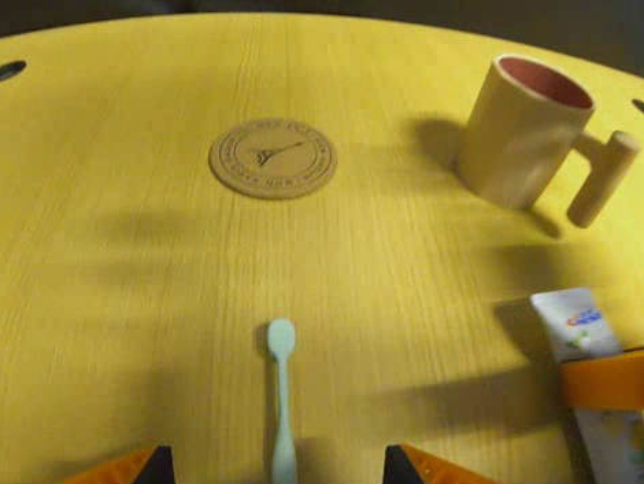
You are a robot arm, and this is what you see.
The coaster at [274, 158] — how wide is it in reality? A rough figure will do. Approximately 0.09 metres
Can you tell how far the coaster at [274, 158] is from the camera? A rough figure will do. Approximately 0.31 metres
